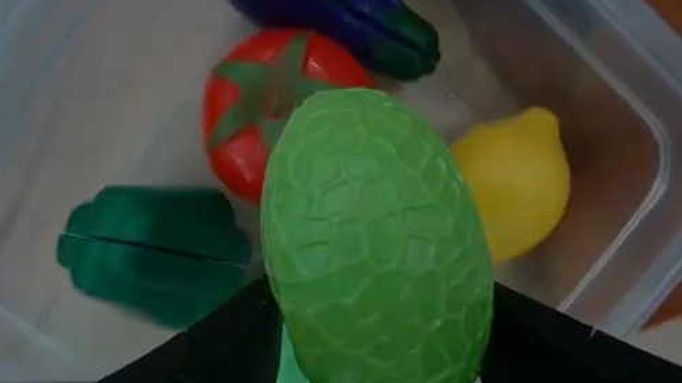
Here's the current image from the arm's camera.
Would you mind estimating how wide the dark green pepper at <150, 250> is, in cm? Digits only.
5.4
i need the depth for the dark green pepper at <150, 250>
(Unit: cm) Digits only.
12.0
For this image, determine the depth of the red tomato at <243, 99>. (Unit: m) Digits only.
0.119
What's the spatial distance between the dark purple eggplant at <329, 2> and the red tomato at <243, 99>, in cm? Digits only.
4.1
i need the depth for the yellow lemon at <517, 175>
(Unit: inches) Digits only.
5.3
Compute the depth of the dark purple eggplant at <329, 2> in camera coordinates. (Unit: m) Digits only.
0.131
